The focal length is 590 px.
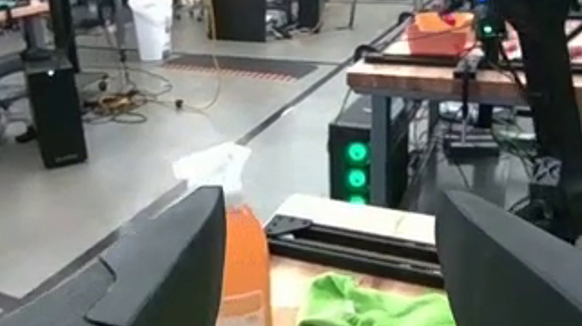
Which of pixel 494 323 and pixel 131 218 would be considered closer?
pixel 494 323

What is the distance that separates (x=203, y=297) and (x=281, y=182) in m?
3.04

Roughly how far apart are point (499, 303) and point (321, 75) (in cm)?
493.9

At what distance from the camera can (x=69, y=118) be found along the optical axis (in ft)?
11.09

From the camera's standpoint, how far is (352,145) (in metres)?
2.39

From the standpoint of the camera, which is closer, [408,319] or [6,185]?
[408,319]

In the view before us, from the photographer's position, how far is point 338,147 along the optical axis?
2438 millimetres

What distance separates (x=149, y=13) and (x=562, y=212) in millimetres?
5085

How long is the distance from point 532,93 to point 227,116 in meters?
3.50

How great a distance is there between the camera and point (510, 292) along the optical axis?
8.0 cm

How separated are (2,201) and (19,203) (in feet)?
0.34

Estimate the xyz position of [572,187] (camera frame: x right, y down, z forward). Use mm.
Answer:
(313, 27, 661)

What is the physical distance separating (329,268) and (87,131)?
345.0 centimetres

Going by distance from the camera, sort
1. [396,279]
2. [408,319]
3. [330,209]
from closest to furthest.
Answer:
[408,319] < [396,279] < [330,209]

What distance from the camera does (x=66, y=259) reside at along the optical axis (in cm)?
250.6

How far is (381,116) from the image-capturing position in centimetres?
202.2

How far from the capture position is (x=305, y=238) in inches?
34.23

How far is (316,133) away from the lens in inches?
146.45

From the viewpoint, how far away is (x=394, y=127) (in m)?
2.16

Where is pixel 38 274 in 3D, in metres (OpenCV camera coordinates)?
(-1.026, 0.450, 2.411)

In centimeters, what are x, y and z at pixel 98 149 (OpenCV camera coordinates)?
(-119.3, -8.8, 362.9)

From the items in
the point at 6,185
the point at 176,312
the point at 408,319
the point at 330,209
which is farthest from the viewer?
the point at 6,185

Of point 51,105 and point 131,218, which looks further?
point 51,105
